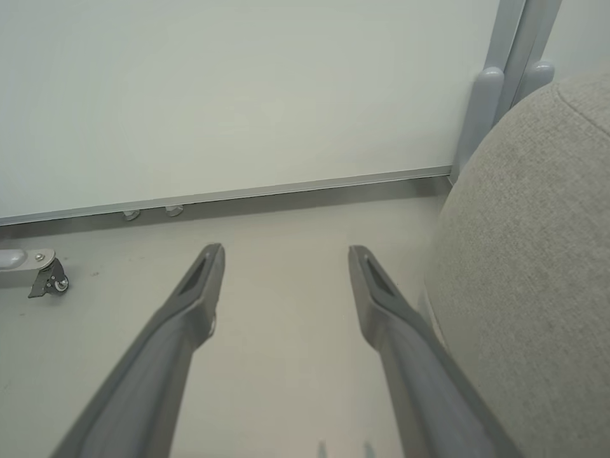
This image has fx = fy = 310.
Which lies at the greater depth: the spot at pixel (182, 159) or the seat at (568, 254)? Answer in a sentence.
The spot at pixel (182, 159) sits farther back.
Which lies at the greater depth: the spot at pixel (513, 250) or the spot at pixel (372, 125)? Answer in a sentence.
The spot at pixel (372, 125) sits farther back.
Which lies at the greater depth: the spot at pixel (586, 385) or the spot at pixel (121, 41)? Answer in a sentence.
The spot at pixel (121, 41) sits farther back.
